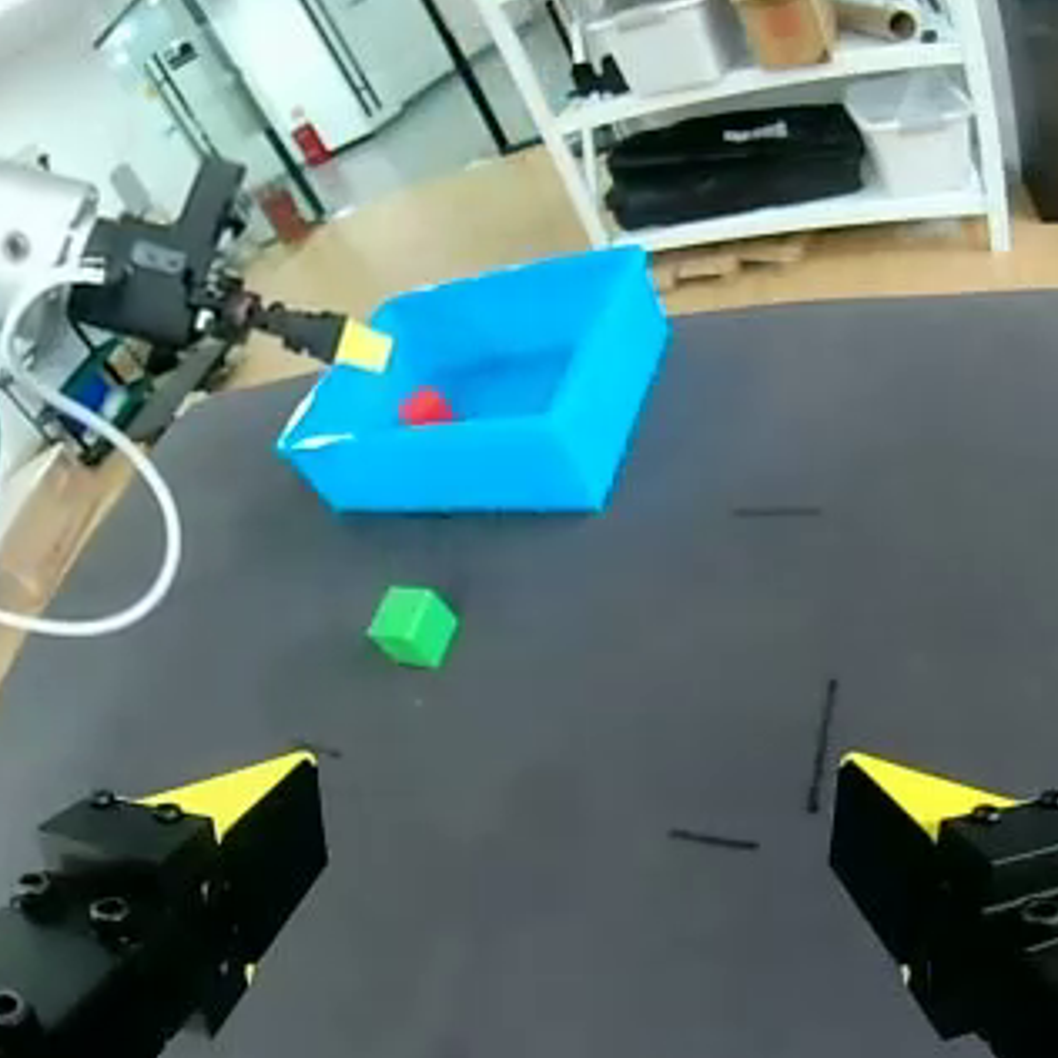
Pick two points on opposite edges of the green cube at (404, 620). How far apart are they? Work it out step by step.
Physical size ≈ 4.6 cm
Edge pixels: (376, 607), (454, 645)
Size in the image = √((454 − 376)² + (645 − 607)²) = 87 px
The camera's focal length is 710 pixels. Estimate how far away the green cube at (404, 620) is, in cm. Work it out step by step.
Distance from the camera = focal length × physical size / size in the image = 710 × 4.6 / 87 = 37.5 cm
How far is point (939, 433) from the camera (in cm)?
33.6
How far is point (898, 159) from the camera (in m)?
1.472
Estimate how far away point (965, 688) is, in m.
0.250
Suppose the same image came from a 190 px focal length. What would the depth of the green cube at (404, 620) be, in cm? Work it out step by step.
Distance from the camera = focal length × physical size / size in the image = 190 × 4.6 / 87 = 10.0 cm
